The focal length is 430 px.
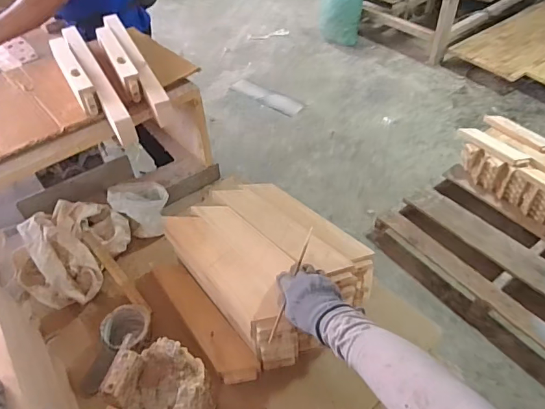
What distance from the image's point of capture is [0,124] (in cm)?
78.9

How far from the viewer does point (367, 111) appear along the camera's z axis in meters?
2.295

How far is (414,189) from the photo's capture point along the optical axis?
1.866 meters

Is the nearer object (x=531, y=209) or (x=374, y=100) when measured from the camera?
(x=531, y=209)

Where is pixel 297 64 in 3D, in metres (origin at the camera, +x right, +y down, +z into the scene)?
(0.153, -0.855, 2.638)

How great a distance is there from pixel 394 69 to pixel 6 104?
2.204 meters

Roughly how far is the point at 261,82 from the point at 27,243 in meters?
1.979

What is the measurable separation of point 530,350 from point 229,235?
1.218 m

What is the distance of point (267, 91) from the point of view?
2.477 meters

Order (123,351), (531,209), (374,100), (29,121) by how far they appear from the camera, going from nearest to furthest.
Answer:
(123,351)
(29,121)
(531,209)
(374,100)

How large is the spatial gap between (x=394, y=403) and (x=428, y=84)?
7.453ft

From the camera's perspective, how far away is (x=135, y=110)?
0.824 m

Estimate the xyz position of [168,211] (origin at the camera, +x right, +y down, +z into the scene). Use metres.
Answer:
(-0.249, 0.016, 1.031)

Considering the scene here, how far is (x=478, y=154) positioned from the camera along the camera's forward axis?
5.804 ft

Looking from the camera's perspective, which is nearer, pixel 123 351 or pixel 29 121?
pixel 123 351

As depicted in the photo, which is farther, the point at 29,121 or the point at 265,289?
the point at 29,121

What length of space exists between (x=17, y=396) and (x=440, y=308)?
1355 millimetres

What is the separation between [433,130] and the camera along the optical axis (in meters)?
2.249

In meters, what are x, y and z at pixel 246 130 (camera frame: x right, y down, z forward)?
(-0.141, -0.395, 2.317)

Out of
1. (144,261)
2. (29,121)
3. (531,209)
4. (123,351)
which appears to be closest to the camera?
(123,351)

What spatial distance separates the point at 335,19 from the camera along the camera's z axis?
106.35 inches

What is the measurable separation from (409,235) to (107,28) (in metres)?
1.243

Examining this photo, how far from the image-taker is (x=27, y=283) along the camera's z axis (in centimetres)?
83.1
